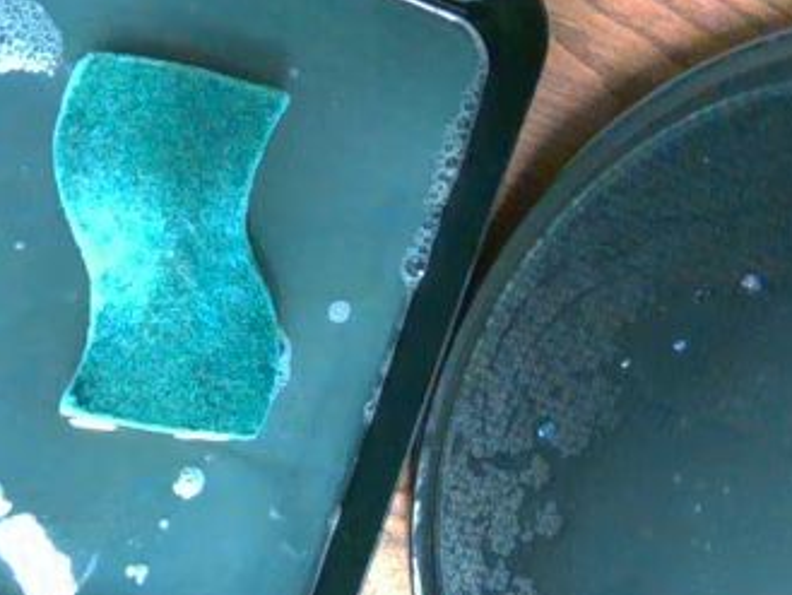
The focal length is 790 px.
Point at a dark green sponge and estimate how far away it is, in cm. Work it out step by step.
Pixel: (169, 124)
Endpoints: (170, 63), (170, 432)
Apparent span = 432 - 63 = 369 px
True span ≈ 11.7 cm
Depth = focal length × true span / apparent span = 790 × 11.7 / 369 = 25.0 cm
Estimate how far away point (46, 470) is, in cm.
27.6
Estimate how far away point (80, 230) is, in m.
0.249
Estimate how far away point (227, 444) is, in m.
0.284
